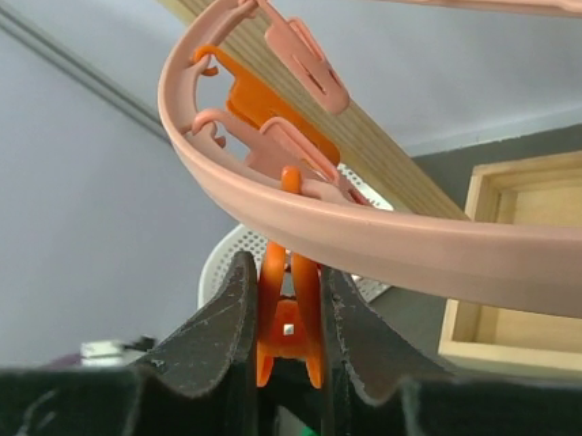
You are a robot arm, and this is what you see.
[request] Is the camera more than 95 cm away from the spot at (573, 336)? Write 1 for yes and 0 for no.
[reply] 0
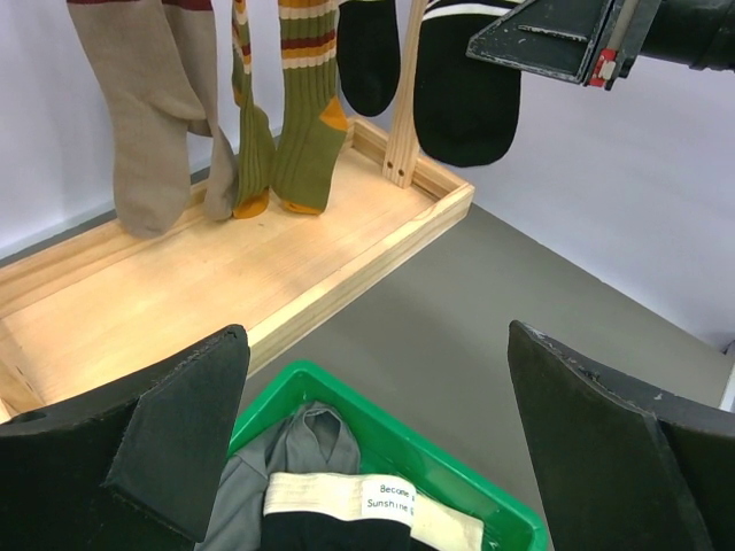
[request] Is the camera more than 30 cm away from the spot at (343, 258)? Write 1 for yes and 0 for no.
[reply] 1
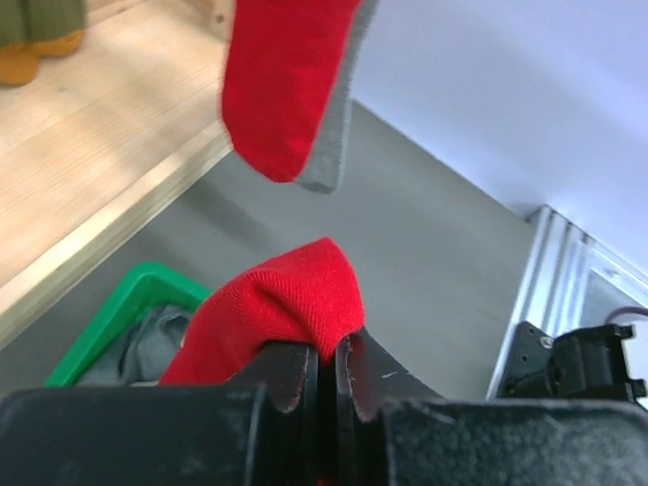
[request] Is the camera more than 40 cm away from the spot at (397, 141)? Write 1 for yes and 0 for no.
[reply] 1
